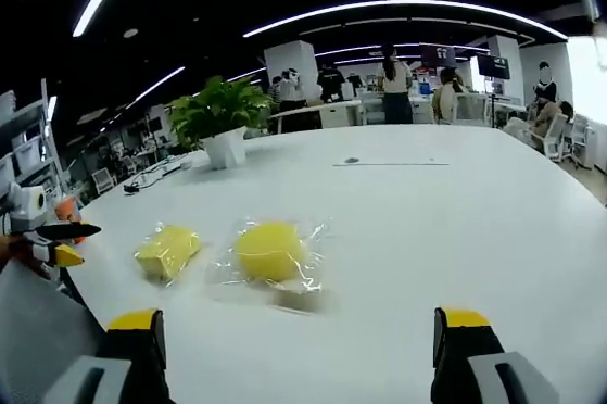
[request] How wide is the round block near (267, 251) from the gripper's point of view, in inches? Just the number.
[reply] 3.0
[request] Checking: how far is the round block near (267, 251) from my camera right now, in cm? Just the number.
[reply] 24.3
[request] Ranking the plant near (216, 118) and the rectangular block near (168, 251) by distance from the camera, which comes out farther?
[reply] plant
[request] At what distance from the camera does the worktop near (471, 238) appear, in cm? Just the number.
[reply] 23.5
